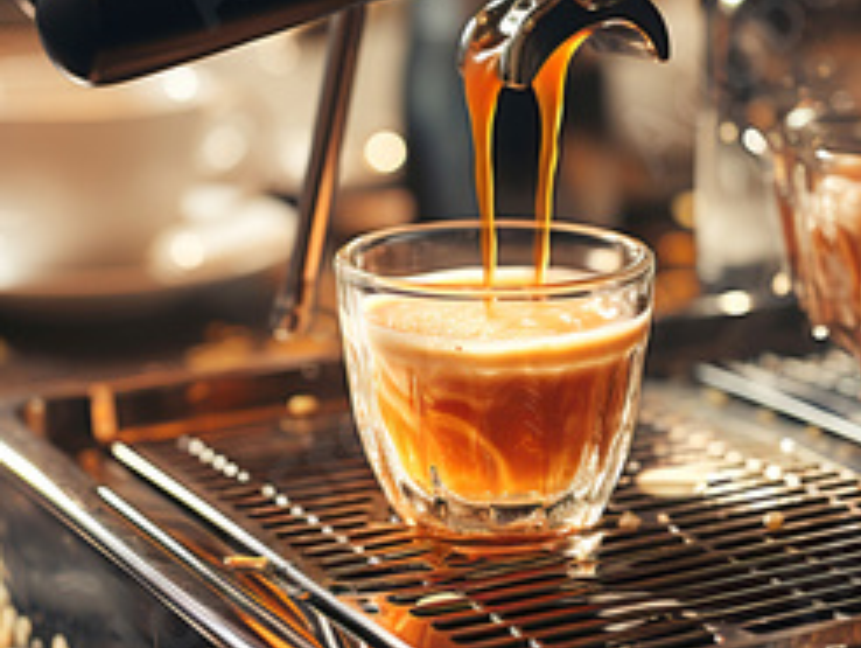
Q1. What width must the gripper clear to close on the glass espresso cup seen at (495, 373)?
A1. My estimate is 0.073 metres.

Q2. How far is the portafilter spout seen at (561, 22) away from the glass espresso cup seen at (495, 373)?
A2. 0.084 metres

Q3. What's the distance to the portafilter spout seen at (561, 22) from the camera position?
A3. I'd say 0.778 metres.

